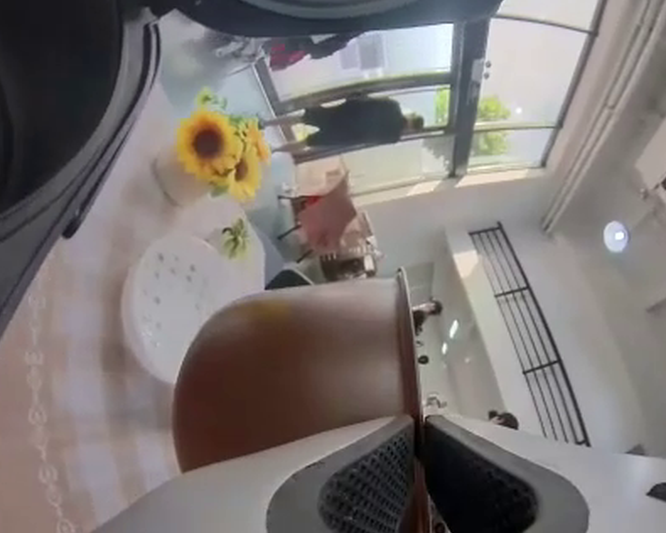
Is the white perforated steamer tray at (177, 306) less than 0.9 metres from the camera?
yep
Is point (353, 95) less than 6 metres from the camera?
yep
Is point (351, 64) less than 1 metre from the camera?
nope
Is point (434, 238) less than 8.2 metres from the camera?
yep
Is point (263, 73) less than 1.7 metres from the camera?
nope
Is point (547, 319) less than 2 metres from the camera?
nope
